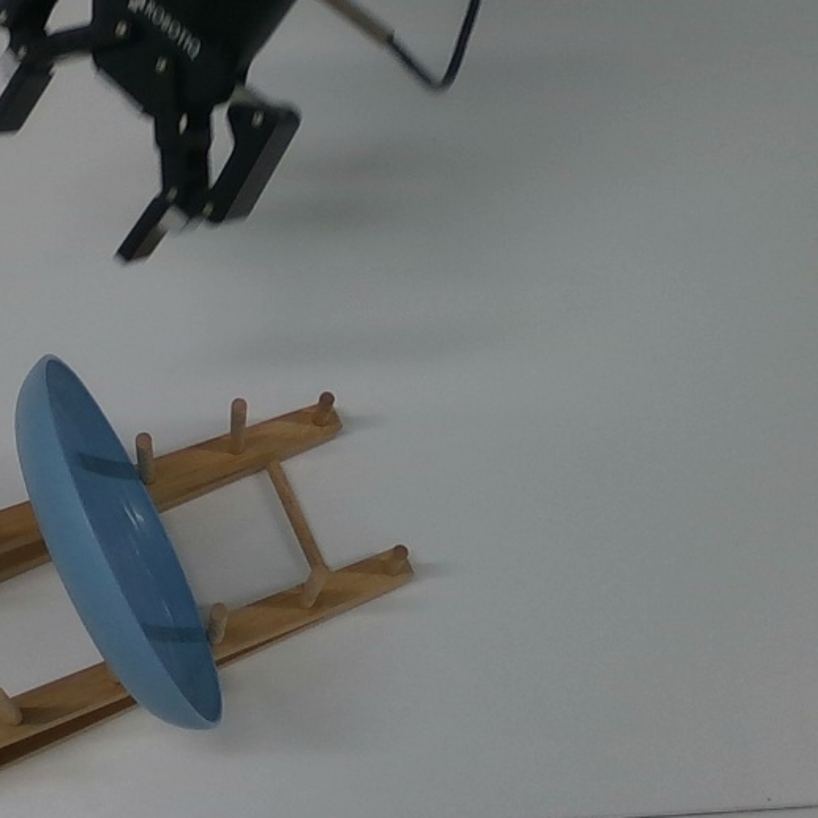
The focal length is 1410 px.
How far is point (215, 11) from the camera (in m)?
0.578
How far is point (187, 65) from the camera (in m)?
0.606
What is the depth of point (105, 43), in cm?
61.5
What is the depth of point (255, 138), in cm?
59.5
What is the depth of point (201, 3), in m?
0.576
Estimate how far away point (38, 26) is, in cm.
65.4
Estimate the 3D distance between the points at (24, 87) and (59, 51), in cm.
3.5
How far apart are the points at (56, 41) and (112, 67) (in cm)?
2.9
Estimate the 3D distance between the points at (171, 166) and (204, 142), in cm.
2.3
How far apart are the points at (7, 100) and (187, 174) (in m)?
0.093
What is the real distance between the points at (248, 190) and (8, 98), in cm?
12.4
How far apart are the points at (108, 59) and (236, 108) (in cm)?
6.4
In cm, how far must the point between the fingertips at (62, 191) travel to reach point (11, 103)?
4.8
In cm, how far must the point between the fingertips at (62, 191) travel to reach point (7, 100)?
4.9
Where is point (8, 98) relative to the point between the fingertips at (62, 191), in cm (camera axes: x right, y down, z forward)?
-2.4, -4.3, -0.6
